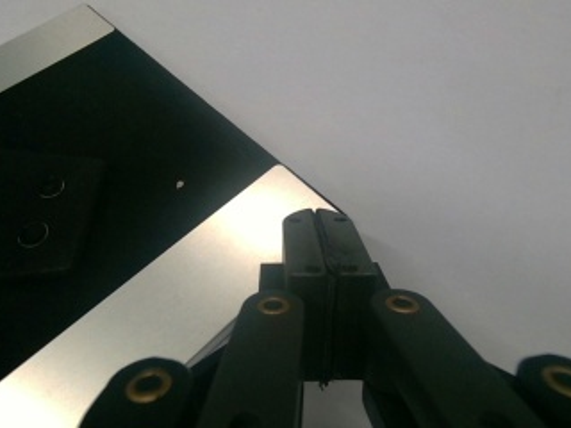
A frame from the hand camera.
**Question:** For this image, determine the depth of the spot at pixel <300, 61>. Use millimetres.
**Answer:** Approx. 160 millimetres.

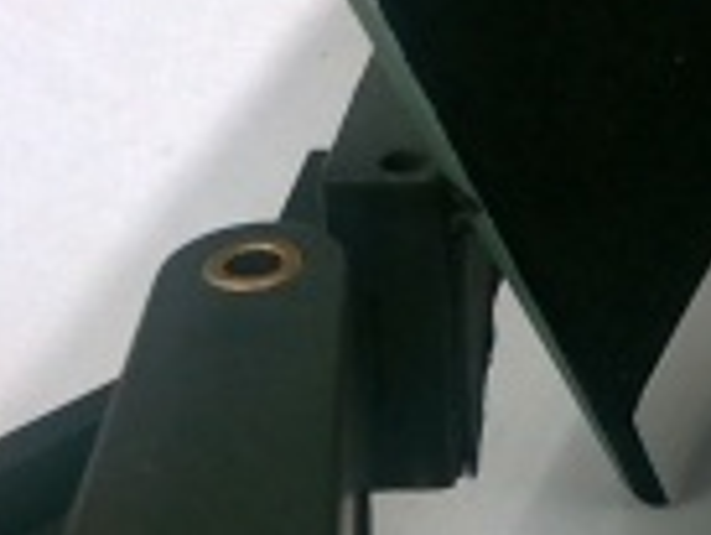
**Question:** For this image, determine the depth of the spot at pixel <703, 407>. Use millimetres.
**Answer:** Approx. 120 millimetres.

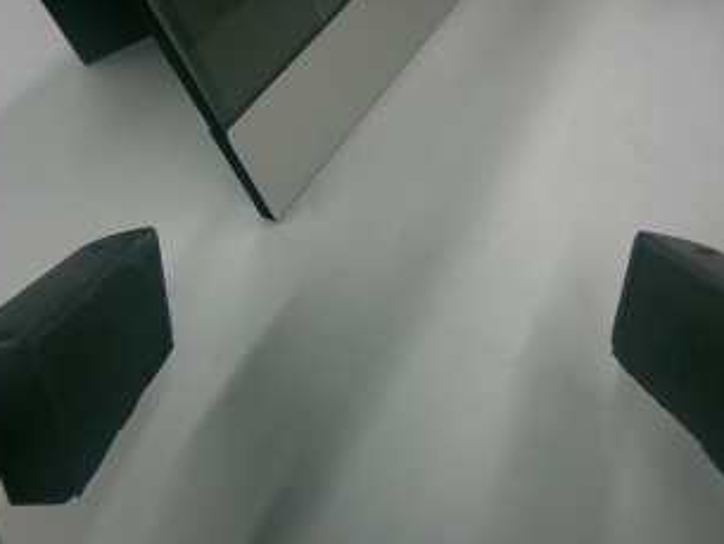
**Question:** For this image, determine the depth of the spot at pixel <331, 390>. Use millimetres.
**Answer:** Approx. 108 millimetres.

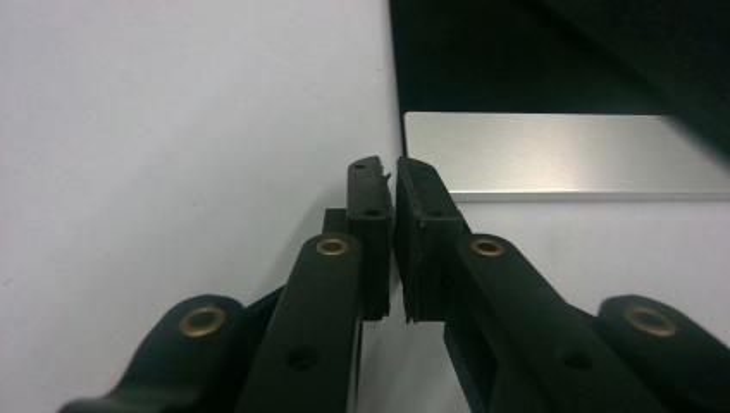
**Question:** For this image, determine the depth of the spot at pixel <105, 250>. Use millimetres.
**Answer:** Approx. 102 millimetres.

